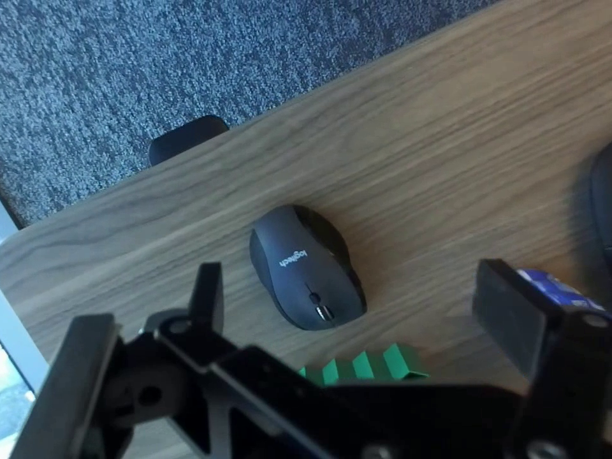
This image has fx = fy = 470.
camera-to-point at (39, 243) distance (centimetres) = 35
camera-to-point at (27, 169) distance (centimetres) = 104
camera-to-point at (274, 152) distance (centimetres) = 34
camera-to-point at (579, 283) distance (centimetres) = 38
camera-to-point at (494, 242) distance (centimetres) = 37
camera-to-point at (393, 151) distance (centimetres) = 35
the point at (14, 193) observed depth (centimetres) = 106
